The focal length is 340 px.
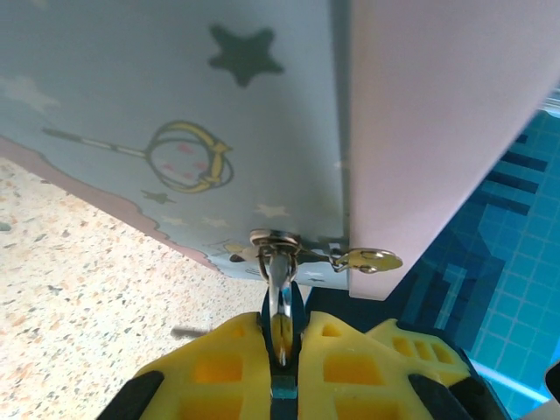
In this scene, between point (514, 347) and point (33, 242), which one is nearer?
point (33, 242)

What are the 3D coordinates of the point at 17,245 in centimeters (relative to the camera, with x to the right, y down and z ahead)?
(-8.4, 1.1, 10.8)

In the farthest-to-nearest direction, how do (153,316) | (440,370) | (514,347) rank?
(514,347) → (153,316) → (440,370)

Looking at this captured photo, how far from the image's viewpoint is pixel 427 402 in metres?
0.053

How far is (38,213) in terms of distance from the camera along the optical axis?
4.33 inches

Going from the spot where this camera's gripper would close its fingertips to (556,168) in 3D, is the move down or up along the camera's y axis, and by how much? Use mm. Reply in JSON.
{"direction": "up", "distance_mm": 108}

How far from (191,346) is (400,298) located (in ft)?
2.118

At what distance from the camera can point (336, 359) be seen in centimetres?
6.9

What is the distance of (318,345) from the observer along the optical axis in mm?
72

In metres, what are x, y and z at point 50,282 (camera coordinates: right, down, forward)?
(-0.084, 0.027, 0.124)

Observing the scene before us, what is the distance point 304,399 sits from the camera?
54 mm

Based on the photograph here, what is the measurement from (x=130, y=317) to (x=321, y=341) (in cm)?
13.5

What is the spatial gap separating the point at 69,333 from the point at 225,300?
148 millimetres

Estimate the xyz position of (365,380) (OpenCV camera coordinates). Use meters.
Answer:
(0.017, 0.034, 0.068)

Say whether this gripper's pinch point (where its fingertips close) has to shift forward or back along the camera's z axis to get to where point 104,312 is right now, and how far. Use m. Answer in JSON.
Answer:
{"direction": "forward", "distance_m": 0.062}

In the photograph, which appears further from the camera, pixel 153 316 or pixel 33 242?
pixel 153 316

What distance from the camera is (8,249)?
0.106 meters

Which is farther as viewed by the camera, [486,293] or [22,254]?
[486,293]

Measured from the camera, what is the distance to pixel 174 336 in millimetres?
225

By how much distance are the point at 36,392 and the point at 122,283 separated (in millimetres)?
51

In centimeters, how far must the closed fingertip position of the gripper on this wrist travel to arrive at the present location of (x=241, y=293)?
22.3

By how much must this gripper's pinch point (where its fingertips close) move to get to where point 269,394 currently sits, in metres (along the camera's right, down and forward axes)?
(-0.003, -0.004, -0.037)

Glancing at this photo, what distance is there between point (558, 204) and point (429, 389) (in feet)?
2.354

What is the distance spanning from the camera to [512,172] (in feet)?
2.058

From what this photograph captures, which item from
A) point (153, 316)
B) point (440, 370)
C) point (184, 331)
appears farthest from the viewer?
point (184, 331)

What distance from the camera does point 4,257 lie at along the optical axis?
10.6 centimetres

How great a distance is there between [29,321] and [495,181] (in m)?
0.718
